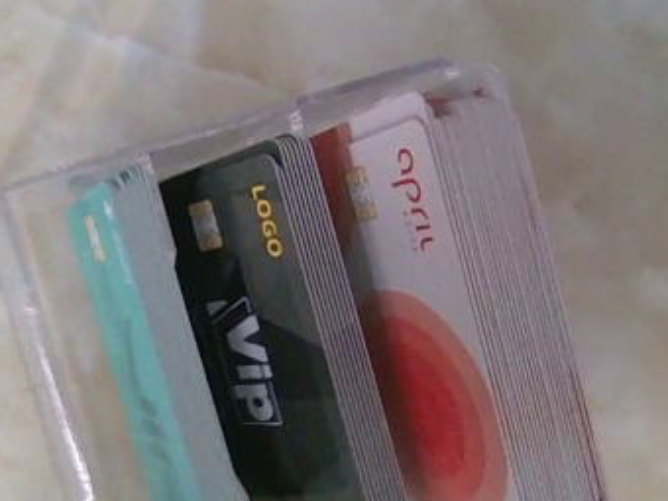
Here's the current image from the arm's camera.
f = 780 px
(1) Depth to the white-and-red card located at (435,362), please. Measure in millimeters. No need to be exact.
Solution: 154
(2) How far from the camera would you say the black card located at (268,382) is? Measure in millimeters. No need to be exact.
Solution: 171
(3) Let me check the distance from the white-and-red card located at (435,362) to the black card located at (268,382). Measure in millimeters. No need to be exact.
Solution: 40
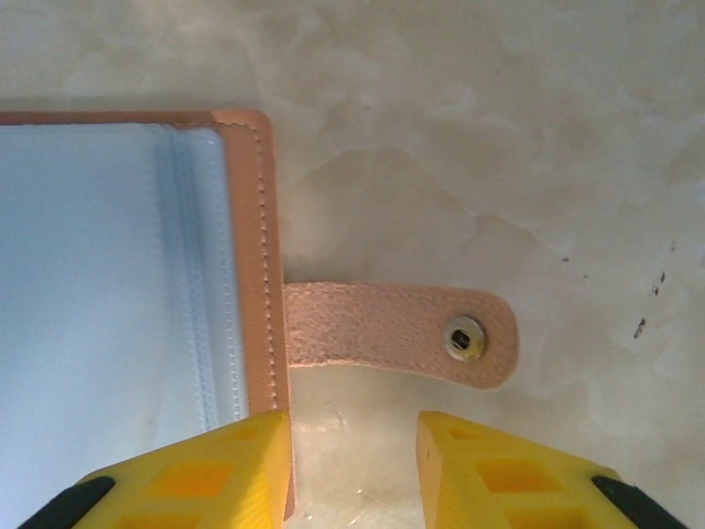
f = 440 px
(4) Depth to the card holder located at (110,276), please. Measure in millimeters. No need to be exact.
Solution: 94
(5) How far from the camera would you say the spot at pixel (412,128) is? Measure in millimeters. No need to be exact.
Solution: 107
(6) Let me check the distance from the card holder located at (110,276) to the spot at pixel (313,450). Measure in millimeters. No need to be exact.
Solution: 67
